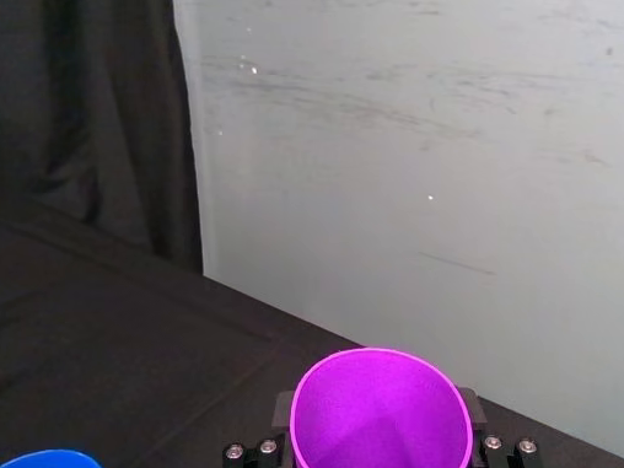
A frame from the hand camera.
the depth at the surface at (195, 254)? Round it. Tell me briefly.

0.96 m from the camera.

From the viewpoint of this shot, is the surface at (507, 17) under 0.92 m away? Write 1 for yes and 0 for no.

1

If I drew a straight line from the surface at (507, 17) to the surface at (149, 213), how long would it be? Round it. Tell me briefly.

Looks like 0.66 m.

How far back from the lens is the surface at (168, 276)? Round it. Tell me briefly.

Estimated at 0.55 m.

Need depth of the surface at (206, 7) from the camera. Round it. Tell me briefly.

Estimated at 0.79 m.

Give me the range from the camera to the surface at (149, 213). Round it. Tell me briefly.

Roughly 0.90 m from the viewpoint.

between the surface at (69, 69) and the surface at (515, 348) which is further from camera
Answer in a sentence.

The surface at (69, 69) is deeper.

